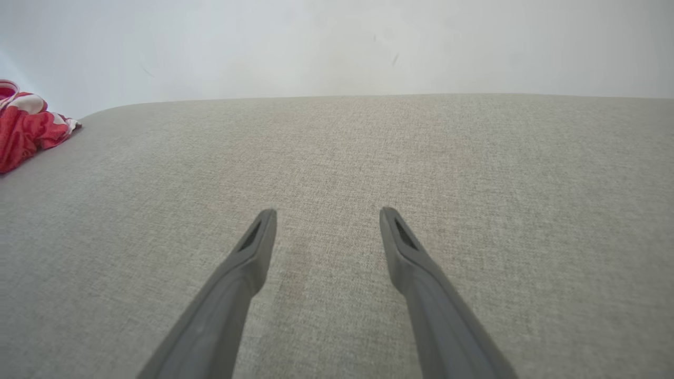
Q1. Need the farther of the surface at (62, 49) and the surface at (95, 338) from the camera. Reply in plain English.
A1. The surface at (62, 49) is deeper.

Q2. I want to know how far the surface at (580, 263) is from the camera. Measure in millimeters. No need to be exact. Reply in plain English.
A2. Maybe 102 millimetres.

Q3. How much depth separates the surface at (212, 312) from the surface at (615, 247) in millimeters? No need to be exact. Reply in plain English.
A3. 40 millimetres, approximately.

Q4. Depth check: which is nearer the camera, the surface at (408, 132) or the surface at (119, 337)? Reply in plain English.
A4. The surface at (119, 337) is nearer the lens.

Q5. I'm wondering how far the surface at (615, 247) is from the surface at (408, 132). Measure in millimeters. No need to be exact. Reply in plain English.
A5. My estimate is 134 millimetres.

